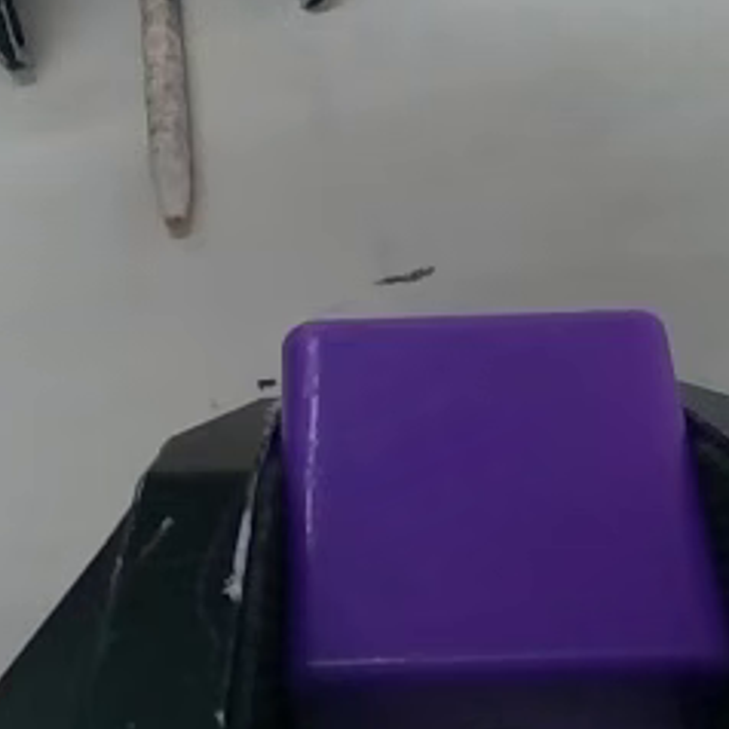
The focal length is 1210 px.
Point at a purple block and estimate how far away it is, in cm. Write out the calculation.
Location: (494, 555)
Edge pixels: (292, 584), (711, 566)
Size in the image = √((711 − 292)² + (584 − 566)²) = 419 px
Actual size ≈ 2.7 cm
Depth = focal length × actual size / size in the image = 1210 × 2.7 / 419 = 7.8 cm
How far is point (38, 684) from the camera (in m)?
0.065
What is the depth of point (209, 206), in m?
0.133
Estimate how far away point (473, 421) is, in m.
0.083
